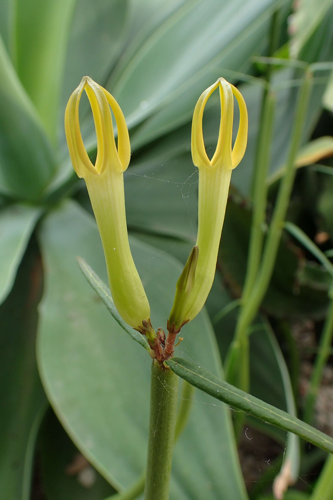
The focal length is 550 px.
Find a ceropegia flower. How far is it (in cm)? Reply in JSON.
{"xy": [213, 190], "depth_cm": 13.1}
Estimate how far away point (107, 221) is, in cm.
12.7
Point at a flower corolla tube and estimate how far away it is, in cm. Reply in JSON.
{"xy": [109, 194], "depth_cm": 12.8}
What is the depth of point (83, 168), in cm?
12.8
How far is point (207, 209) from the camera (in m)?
0.13
